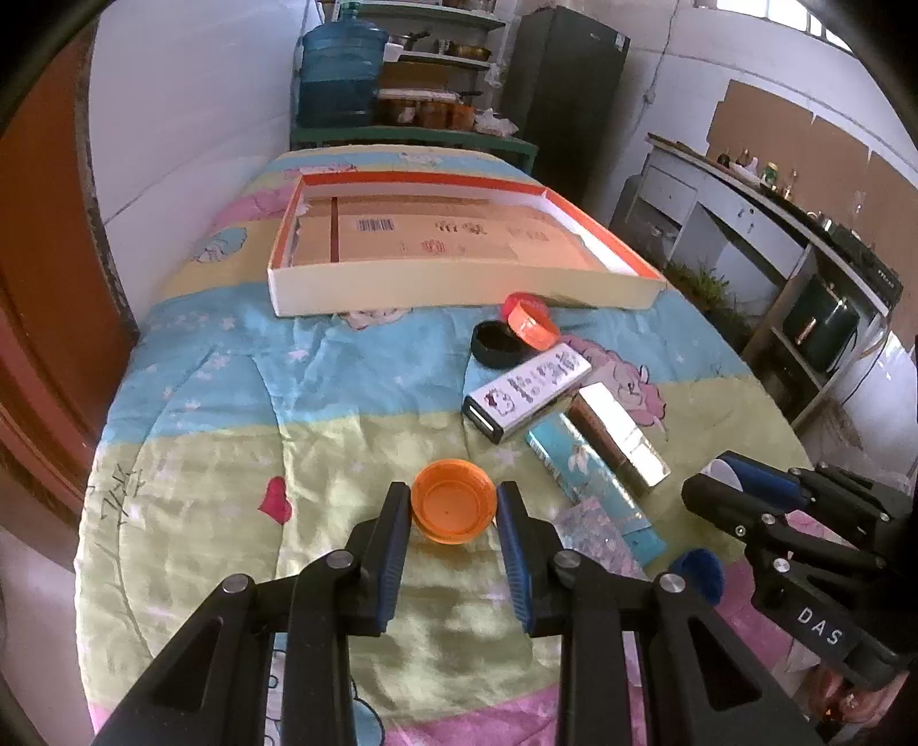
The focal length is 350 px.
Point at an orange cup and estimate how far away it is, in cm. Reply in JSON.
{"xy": [454, 498], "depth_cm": 12.1}
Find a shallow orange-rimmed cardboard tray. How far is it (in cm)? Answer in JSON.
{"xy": [390, 239], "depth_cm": 25.9}
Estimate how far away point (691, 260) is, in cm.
118.1
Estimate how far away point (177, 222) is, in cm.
20.2
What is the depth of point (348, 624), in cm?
6.4
